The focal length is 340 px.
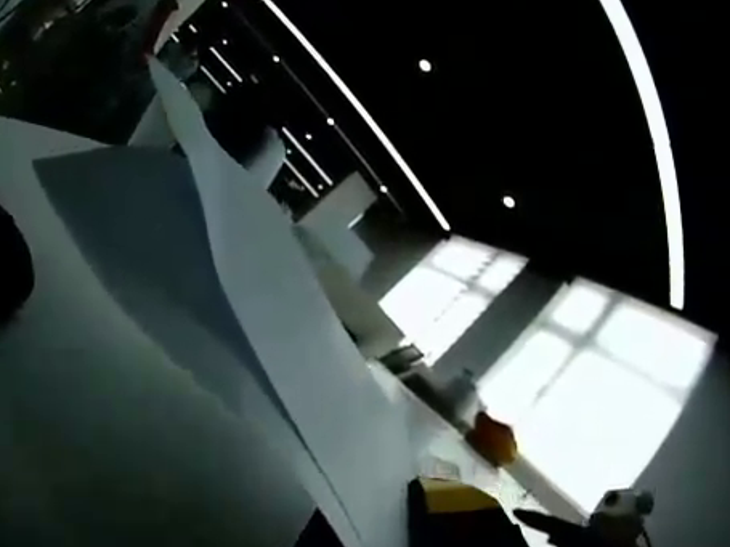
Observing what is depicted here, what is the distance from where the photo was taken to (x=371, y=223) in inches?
266.18

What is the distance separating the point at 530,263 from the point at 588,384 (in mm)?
1700

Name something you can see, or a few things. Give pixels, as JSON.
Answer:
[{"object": "lifted sheet", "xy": [276, 334]}]

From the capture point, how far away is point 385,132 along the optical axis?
3.868 metres

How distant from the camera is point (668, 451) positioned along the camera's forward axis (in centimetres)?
132.1

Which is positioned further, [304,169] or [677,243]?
[304,169]

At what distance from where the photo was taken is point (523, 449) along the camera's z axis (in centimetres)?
212.5

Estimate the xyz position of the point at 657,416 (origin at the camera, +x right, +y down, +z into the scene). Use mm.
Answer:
(2047, 939, 1557)

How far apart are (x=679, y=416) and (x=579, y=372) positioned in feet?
3.161

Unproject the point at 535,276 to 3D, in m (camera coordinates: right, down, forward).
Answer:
(1.831, -0.004, 3.350)

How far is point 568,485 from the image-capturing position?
1.687 m

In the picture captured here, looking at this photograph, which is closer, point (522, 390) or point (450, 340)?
point (522, 390)

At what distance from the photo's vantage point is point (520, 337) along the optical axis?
2921 mm

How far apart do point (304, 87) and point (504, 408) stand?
199.95 inches

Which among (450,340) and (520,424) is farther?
(450,340)

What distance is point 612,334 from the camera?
229.0 cm

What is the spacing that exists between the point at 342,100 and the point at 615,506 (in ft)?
16.607

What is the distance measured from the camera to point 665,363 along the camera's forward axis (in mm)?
1769
